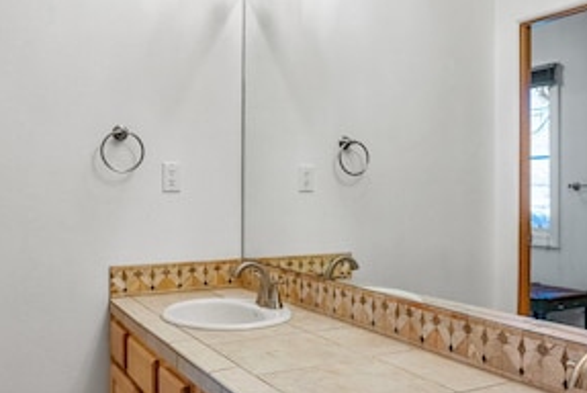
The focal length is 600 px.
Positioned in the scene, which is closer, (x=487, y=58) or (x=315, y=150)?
(x=487, y=58)

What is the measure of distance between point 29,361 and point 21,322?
14cm

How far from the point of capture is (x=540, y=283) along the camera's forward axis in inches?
51.6

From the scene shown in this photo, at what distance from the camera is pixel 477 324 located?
1365 mm

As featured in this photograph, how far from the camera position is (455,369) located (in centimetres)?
135

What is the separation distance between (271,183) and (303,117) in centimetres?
30

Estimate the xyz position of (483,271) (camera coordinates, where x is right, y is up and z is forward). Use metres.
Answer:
(0.45, -0.18, 1.42)

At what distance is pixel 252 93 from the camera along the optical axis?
2.48 meters

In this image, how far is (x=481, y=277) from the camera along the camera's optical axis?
4.68ft

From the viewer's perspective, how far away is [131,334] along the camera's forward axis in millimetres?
1987

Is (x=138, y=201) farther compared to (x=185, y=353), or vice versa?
(x=138, y=201)

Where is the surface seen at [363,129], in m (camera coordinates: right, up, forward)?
(0.22, 0.21, 1.93)

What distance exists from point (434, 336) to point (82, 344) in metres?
1.37

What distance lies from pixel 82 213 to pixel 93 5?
77 centimetres

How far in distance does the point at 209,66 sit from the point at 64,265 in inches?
37.6

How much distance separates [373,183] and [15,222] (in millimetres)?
1260

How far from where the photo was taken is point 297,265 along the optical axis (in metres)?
2.18

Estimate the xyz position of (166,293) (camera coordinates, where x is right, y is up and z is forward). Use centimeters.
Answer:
(-49, -38, 235)

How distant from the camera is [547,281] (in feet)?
4.27

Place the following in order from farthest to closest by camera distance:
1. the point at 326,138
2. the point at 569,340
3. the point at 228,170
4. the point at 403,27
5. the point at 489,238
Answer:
the point at 228,170 > the point at 326,138 > the point at 403,27 > the point at 489,238 > the point at 569,340

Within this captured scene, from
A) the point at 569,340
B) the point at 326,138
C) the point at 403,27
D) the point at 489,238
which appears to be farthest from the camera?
the point at 326,138

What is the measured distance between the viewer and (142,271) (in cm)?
232

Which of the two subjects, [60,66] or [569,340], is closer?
[569,340]
